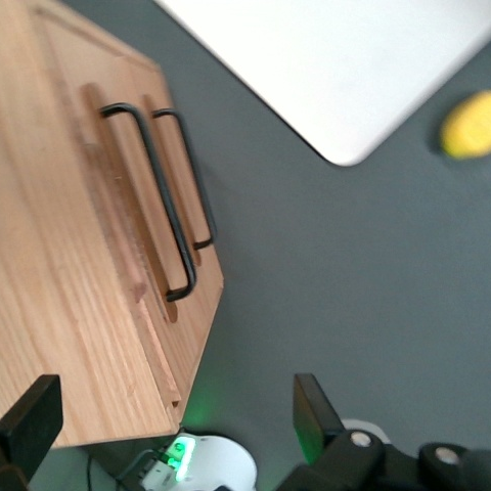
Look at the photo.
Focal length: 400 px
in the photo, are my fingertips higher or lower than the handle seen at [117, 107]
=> lower
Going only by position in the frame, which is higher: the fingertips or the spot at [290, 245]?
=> the spot at [290, 245]
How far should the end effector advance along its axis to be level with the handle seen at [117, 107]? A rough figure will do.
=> 18 cm
